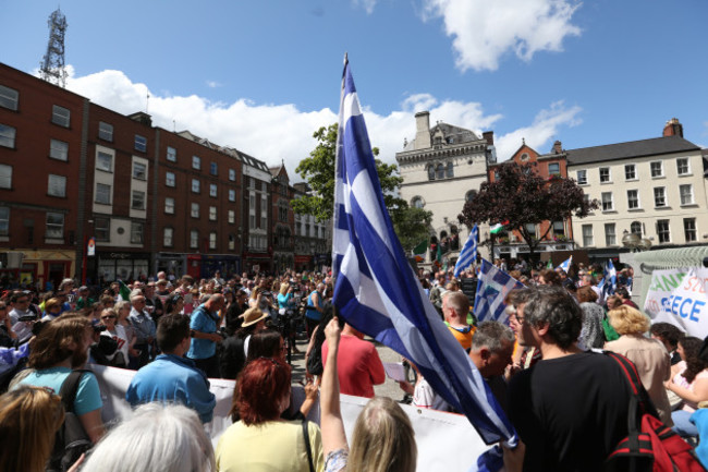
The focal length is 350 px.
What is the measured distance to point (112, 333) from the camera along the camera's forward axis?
5.18m

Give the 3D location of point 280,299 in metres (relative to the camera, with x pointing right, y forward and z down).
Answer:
(-2.14, 10.30, 1.84)

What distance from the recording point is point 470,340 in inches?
157

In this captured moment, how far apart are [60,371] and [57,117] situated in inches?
1195

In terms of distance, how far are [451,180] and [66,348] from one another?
154ft

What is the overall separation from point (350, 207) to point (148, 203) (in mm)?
33857

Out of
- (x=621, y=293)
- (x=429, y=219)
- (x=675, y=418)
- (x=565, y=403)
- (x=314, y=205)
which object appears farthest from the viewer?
(x=429, y=219)

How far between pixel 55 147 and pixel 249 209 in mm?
21217

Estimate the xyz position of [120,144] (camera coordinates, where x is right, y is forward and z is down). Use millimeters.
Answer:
(-19089, 28891, -7475)

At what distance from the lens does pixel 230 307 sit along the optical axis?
727 centimetres

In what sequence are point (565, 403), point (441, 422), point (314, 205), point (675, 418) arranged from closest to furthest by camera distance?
point (565, 403) → point (441, 422) → point (675, 418) → point (314, 205)

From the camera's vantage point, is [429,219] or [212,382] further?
[429,219]

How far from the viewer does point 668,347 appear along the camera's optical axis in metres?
4.18

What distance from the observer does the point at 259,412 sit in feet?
6.47

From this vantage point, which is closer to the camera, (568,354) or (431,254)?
(568,354)

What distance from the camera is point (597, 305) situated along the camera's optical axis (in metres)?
5.68

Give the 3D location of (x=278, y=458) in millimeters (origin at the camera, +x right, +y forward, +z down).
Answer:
(-385, 1799, 1130)

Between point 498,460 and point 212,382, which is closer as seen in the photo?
point 498,460

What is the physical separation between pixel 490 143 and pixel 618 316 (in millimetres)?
48346

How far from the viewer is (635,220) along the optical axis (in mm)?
34688

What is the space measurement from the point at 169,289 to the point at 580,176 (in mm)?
40235

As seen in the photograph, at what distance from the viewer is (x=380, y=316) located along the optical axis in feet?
6.68

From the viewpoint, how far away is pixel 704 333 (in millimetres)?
4664
